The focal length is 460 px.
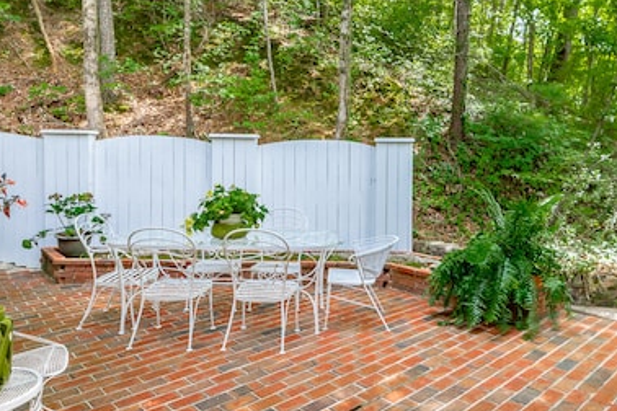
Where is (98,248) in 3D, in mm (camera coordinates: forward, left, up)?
(3757, 1556, -304)

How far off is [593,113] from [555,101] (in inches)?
59.8

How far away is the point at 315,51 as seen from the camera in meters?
9.25

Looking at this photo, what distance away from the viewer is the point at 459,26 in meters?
6.25

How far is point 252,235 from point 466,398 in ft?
6.53

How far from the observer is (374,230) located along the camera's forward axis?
5544mm

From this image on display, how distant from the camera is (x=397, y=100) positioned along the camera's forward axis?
27.2 feet

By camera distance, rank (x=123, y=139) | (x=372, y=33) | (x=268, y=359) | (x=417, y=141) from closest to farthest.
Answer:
(x=268, y=359) < (x=123, y=139) < (x=417, y=141) < (x=372, y=33)

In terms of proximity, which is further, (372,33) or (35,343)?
(372,33)

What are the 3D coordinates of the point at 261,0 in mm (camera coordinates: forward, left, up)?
(9141, 912, 4183)

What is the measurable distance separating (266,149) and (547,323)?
11.6 ft

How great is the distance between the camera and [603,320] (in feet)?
11.9

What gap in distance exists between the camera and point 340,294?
14.6 feet

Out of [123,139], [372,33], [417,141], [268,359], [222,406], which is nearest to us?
[222,406]

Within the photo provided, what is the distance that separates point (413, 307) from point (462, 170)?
11.6 ft

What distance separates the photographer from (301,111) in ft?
27.9

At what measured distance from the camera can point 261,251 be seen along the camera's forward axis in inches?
143

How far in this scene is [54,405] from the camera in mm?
2666

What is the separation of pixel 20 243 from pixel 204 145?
2.21 m

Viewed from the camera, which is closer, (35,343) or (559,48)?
(35,343)

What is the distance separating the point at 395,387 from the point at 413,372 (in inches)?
8.7

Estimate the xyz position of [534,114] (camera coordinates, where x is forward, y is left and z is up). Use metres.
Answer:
(7.08, -3.76, 1.50)
